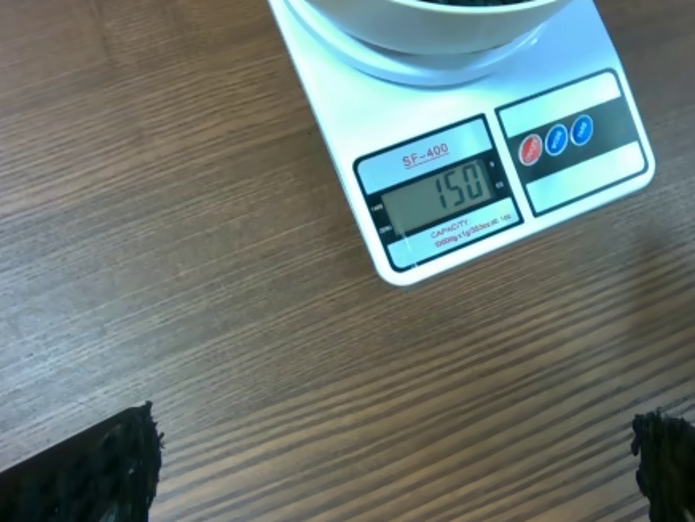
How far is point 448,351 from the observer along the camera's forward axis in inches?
9.76

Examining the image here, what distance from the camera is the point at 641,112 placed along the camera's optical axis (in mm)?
262

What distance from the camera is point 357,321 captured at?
249mm

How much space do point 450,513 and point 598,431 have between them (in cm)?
8.4

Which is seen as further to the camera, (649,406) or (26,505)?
(649,406)

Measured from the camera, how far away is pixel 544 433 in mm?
244

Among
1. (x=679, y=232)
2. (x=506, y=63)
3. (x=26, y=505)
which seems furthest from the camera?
(x=679, y=232)

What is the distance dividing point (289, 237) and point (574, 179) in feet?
0.46

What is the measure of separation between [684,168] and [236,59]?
24.1 cm

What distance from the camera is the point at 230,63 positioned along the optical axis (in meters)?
0.26

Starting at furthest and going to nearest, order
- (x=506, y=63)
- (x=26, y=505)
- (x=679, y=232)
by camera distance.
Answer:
(x=679, y=232) > (x=506, y=63) > (x=26, y=505)

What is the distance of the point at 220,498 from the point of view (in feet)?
0.79

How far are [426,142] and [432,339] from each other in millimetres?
93

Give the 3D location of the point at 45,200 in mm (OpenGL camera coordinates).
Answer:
(-136, 28, -253)

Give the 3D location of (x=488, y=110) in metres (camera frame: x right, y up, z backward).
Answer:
(0.067, 0.071, -0.237)

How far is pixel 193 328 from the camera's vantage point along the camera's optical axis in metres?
0.25

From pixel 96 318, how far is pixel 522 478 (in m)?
0.21

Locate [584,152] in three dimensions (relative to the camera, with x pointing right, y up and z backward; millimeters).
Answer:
(116, 53, -240)

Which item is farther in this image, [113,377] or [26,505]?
[113,377]

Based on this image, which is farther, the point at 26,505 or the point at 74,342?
the point at 74,342

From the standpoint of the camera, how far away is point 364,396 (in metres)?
0.24

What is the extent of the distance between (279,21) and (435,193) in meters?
0.11

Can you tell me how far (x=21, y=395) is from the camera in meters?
0.24
